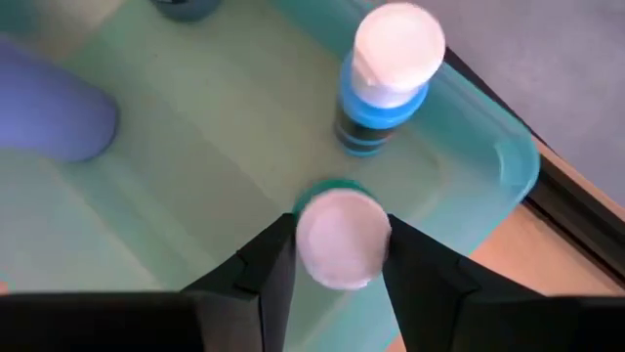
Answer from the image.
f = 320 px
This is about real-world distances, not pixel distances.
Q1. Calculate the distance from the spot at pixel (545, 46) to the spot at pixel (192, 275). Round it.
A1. Close to 26 centimetres.

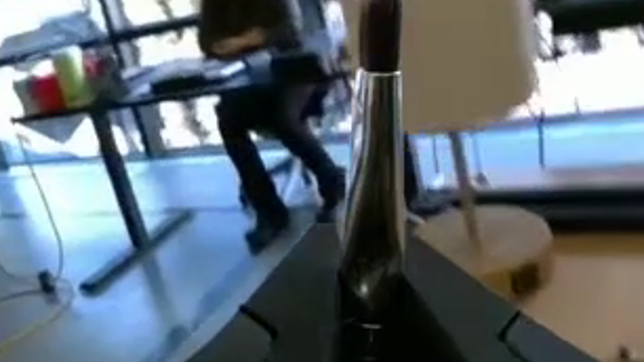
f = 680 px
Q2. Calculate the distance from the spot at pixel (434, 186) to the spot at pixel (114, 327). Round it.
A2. Close to 198 centimetres.

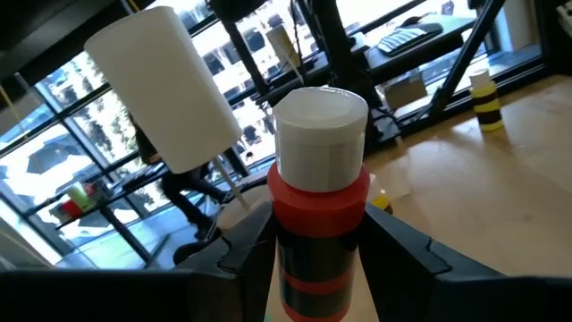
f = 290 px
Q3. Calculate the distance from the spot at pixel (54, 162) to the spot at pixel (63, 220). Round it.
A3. Close to 191 centimetres.

